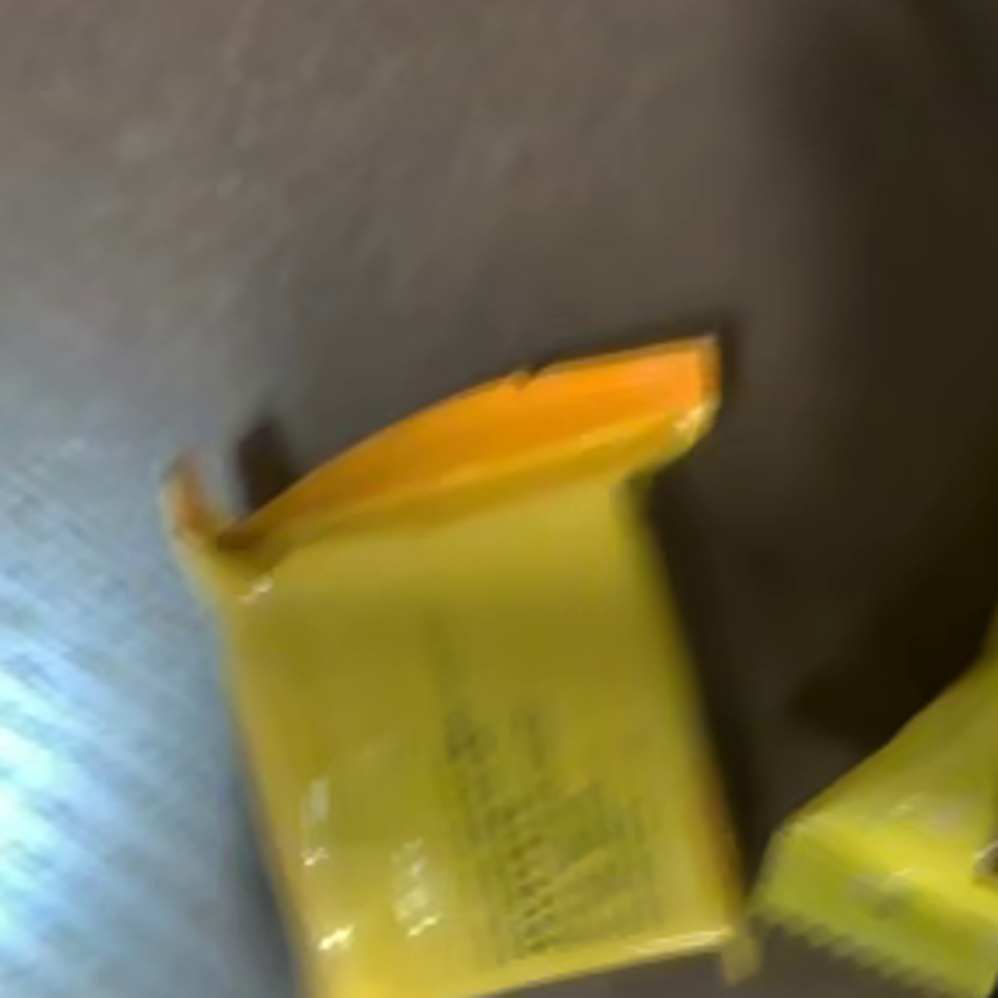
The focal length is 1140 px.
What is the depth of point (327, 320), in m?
0.139
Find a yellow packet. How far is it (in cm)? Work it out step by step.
Location: (435, 590)
Edges: (435, 408), (554, 977)
Apparent size = √((554 - 435)² + (977 - 408)²) = 581 px
Actual size ≈ 6.5 cm
Distance = focal length · actual size / apparent size = 1140 · 6.5 / 581 = 12.8 cm
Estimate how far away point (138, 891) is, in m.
0.147
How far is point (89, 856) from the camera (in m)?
0.146
